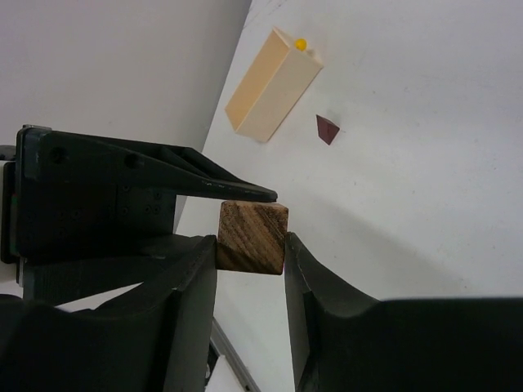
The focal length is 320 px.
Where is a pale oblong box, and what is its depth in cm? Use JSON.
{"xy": [274, 82], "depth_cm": 49.7}
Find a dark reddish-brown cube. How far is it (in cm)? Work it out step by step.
Pixel: (327, 130)
Edge pixels: (317, 125), (335, 136)
Apparent size = √((335 − 317)² + (136 − 125)²) = 21 px
True size ≈ 3.2 cm
Depth = focal length × true size ÷ apparent size = 320 × 3.2 ÷ 21 = 48.8 cm
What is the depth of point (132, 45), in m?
0.692
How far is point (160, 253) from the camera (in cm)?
17.5
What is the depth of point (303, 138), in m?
0.518
